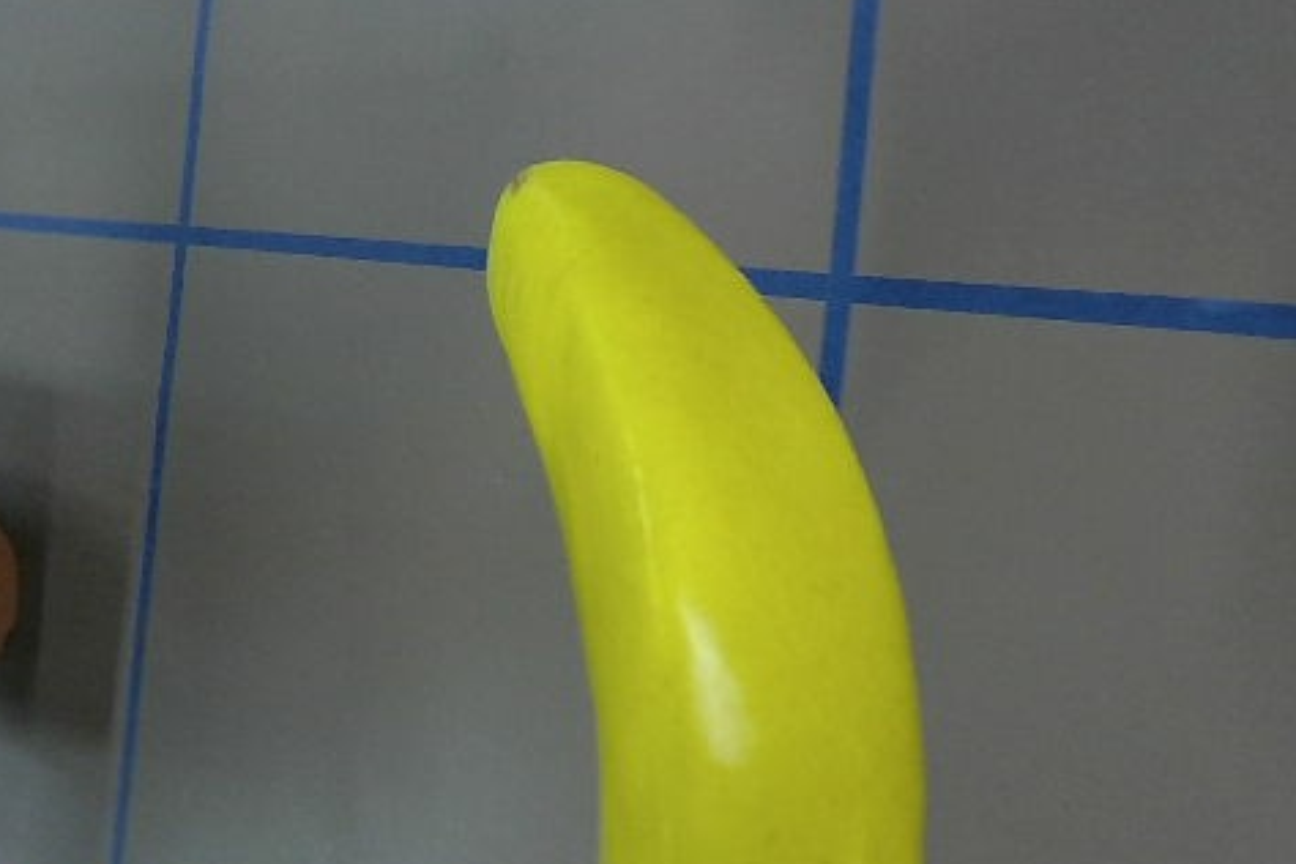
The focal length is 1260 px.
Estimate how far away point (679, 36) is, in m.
0.523
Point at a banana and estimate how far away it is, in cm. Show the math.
Position in the image: (725, 537)
Opposite edges: (580, 619), (893, 571)
Size in pixels = sqrt((893 - 580)**2 + (619 - 571)**2) = 317 px
Real size ~ 4.1 cm
Depth = focal length * real size / size in pixels = 1260 * 4.1 / 317 = 16.3 cm
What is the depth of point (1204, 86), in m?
0.395
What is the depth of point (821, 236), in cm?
47.3
